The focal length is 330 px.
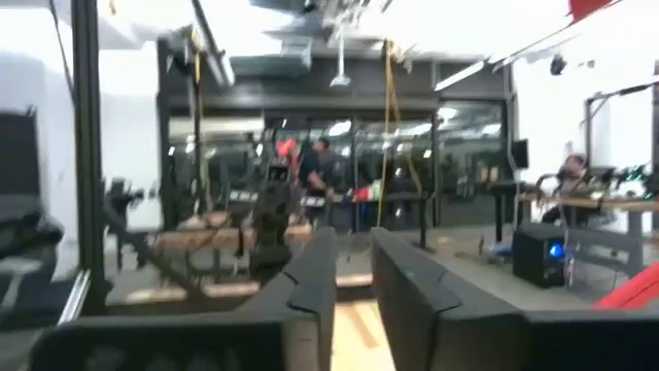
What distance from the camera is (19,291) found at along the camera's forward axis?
5.790 feet

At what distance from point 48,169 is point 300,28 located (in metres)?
2.896

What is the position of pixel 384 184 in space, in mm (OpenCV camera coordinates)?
(795, 28, 4682)

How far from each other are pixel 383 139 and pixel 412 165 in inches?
21.98

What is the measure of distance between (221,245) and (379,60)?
394.3 cm

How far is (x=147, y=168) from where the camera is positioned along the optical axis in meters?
3.627

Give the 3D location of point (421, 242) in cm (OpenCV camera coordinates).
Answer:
(129.6, 82.2, 461.7)

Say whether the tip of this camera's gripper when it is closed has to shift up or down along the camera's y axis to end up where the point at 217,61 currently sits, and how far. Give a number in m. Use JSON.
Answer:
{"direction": "up", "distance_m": 1.353}

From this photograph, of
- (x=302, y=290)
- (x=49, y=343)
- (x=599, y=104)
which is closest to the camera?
(x=49, y=343)

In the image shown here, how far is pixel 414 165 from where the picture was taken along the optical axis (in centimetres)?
481.2

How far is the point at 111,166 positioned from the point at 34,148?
622 millimetres

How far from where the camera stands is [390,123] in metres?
4.781

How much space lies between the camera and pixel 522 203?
3.686m

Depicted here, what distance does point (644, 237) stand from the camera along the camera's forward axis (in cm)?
257.5

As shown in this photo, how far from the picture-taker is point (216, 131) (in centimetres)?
432.0

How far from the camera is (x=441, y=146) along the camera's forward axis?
16.006 ft

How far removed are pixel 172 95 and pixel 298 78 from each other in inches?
63.75

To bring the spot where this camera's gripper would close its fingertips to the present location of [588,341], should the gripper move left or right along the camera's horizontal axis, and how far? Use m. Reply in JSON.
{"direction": "right", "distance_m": 0.018}

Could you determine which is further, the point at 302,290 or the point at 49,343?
the point at 302,290

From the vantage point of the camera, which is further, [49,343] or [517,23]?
[517,23]

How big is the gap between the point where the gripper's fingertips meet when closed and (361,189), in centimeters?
421.9

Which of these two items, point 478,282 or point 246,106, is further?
point 246,106

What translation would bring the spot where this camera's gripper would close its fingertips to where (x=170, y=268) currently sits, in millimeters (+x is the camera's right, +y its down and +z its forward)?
(-340, 161, 591)

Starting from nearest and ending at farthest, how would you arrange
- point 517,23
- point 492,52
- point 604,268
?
point 604,268, point 517,23, point 492,52

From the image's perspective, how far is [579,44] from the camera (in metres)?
4.018

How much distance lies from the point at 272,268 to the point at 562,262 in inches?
129.37

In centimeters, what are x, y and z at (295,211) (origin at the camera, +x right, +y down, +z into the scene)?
(-5.7, 5.1, 59.1)
